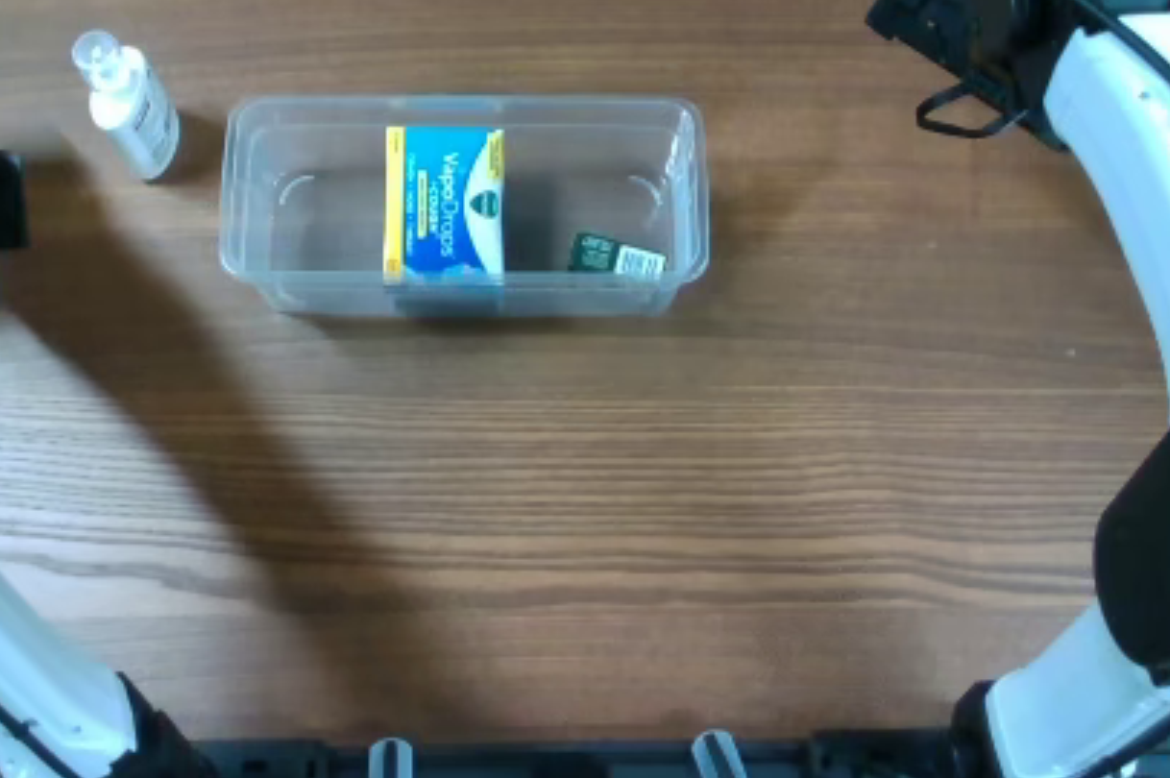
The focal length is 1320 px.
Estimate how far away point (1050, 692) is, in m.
0.626
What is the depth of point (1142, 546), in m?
0.485
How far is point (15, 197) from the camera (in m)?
0.869
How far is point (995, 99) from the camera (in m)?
0.744
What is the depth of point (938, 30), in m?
0.746
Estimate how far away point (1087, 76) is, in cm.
54.3
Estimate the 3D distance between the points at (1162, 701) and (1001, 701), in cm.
14.4
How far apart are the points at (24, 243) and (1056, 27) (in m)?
0.638
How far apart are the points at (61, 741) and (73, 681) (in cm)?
2.9
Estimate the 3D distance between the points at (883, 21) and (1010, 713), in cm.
39.2
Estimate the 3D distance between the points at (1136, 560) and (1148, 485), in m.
0.032
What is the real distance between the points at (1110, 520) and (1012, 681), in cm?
19.4
